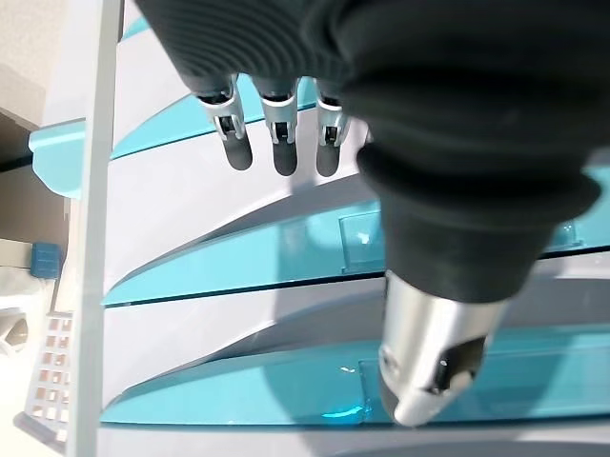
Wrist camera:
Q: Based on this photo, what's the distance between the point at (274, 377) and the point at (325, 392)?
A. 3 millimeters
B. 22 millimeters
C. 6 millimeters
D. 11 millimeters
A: B. 22 millimeters
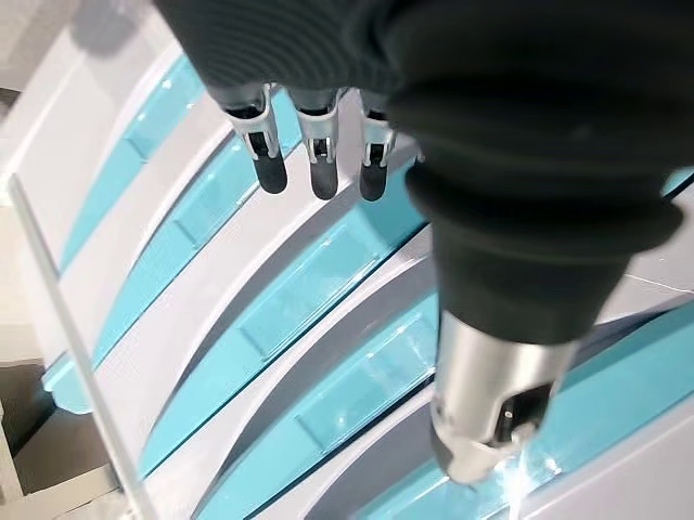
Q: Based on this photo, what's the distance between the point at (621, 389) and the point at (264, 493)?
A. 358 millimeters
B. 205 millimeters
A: B. 205 millimeters
